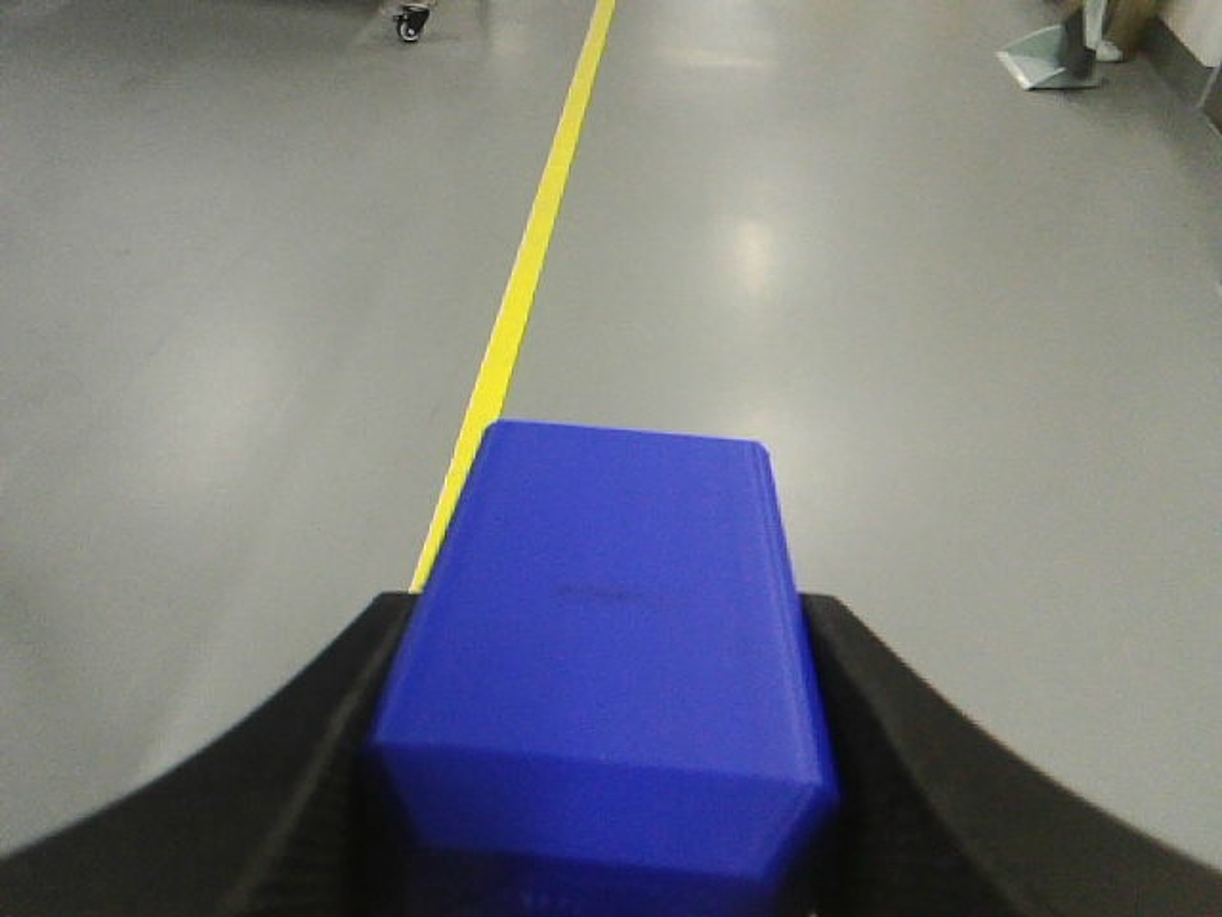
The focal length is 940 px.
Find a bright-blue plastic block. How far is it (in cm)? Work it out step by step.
Position in the image: (600, 740)
Edges: (392, 669), (812, 669)
Apparent size = 812 - 392 = 420 px
True size ~ 4.5 cm
Distance = focal length * true size / apparent size = 940 * 4.5 / 420 = 10.1 cm
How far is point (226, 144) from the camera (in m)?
2.22
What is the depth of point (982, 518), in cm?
152.7
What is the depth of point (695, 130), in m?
2.44
